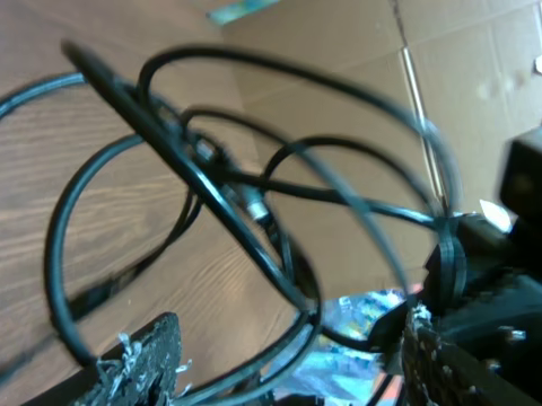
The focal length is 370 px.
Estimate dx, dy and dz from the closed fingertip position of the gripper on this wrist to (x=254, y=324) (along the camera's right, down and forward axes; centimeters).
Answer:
(-3.8, 21.4, 65.8)

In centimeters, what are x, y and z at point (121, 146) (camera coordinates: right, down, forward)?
(-20.3, -7.8, 51.5)

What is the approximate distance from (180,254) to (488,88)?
2.610 ft

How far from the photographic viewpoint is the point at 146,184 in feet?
1.796

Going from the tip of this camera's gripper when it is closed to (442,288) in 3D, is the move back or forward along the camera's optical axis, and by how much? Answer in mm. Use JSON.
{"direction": "forward", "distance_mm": 68}

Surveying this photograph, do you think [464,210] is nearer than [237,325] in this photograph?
No

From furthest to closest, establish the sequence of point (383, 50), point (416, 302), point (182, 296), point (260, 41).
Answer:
point (260, 41), point (383, 50), point (182, 296), point (416, 302)

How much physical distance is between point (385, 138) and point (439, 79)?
0.189 metres

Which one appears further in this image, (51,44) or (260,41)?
(260,41)

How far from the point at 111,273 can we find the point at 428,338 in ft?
1.424

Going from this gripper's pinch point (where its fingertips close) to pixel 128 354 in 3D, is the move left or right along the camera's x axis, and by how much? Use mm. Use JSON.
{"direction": "left", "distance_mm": 33}

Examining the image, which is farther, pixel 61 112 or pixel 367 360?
pixel 367 360

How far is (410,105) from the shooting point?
35.47 inches

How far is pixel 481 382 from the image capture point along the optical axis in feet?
0.193

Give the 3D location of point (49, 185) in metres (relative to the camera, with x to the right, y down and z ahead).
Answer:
(-0.233, -0.018, 0.400)

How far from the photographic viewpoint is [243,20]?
992 mm

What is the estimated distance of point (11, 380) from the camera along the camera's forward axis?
0.321m

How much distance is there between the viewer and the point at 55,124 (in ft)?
1.404

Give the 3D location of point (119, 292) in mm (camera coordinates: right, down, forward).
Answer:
(-181, 107, 450)

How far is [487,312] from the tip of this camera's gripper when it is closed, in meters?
0.109

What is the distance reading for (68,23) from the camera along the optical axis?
485 millimetres

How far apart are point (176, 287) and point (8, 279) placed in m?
0.242

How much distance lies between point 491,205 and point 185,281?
0.766 meters

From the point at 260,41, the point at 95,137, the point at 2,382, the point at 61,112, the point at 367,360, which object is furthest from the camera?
the point at 367,360

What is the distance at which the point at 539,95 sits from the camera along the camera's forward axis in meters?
0.813

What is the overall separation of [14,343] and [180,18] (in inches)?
27.26

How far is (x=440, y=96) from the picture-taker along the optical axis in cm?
87.6
